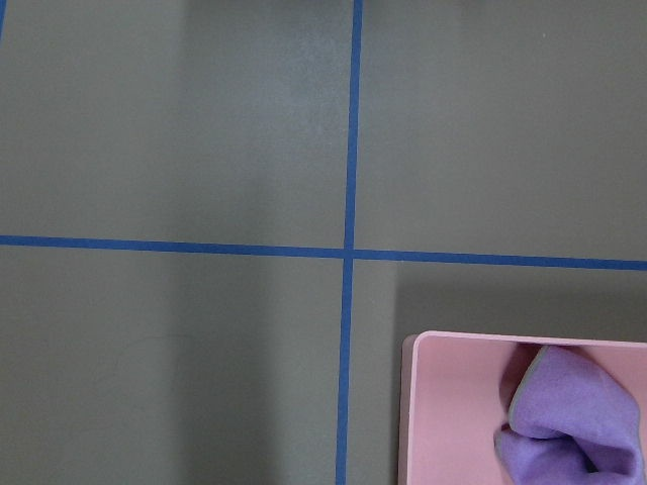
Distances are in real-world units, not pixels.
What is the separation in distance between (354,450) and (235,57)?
0.432 m

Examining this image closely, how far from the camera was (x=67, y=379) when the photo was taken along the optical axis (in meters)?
0.469

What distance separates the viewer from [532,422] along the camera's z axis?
0.417 meters

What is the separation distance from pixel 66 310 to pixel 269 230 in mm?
223

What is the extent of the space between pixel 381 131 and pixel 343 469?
13.70 inches

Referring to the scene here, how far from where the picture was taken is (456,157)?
0.500 meters

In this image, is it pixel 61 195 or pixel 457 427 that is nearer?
pixel 457 427

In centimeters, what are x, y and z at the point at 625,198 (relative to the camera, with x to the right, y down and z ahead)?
(31.9, -4.5, 49.5)

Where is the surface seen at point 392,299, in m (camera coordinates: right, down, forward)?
(0.070, 0.060, 0.481)

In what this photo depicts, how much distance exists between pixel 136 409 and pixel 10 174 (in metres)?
0.283

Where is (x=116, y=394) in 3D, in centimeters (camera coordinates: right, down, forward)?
(-20.8, 15.4, 46.7)

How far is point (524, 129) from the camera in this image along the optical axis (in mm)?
504

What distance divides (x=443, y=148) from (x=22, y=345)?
1.578 feet

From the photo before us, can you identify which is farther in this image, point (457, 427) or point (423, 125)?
point (423, 125)

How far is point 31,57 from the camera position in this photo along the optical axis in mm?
515

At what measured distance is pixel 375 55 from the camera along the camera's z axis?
0.515m

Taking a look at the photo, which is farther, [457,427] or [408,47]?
[408,47]

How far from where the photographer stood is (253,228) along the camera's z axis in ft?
1.607

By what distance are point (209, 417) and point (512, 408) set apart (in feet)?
0.952

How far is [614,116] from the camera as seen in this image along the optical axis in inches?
19.95

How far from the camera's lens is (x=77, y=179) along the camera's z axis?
19.53 inches
